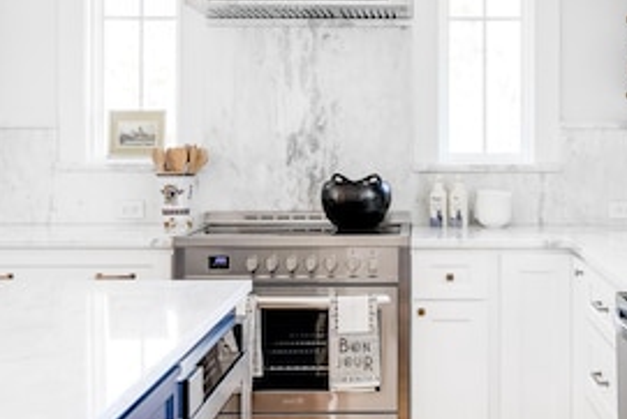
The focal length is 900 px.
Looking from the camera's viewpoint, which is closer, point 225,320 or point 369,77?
point 225,320

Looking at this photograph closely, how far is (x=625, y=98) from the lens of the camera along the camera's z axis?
12.8 ft

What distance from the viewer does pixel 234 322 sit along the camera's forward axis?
2331mm

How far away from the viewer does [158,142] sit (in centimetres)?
422

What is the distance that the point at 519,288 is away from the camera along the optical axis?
347cm

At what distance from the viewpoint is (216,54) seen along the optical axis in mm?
4120

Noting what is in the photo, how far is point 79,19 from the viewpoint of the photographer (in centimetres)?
421

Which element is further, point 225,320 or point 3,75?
point 3,75

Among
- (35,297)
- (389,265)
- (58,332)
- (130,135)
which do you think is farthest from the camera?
(130,135)

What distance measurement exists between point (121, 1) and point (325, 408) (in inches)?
81.2

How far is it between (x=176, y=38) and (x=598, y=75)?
193 cm

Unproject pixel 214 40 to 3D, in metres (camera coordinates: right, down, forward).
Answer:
(-0.44, -0.77, 4.11)

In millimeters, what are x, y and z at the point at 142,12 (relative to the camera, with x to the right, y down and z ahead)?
(-780, -913, 4230)

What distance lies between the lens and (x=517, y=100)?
4.03 meters

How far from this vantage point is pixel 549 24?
3889 mm

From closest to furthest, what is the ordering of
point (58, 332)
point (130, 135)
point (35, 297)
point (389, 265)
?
point (58, 332), point (35, 297), point (389, 265), point (130, 135)

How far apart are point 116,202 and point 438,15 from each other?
1685 mm

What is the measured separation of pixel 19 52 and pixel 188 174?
3.26ft

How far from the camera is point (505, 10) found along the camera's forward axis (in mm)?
3987

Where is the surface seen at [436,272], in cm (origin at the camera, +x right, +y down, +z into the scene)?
(48, 24, 352)

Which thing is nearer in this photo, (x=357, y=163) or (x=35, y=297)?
(x=35, y=297)

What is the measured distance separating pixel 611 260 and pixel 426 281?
88 centimetres

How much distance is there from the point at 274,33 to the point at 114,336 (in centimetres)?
248
